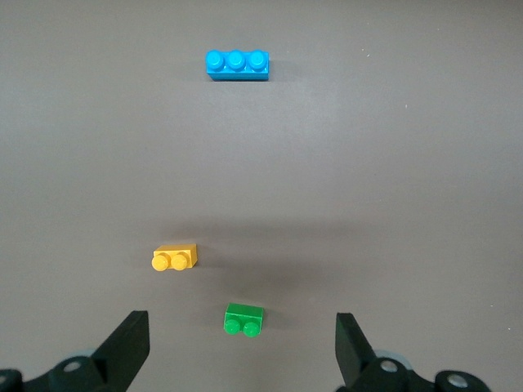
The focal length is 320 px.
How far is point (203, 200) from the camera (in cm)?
54.4
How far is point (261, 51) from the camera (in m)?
0.459
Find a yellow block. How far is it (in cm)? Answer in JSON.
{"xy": [178, 257], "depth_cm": 50.3}
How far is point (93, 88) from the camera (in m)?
0.524
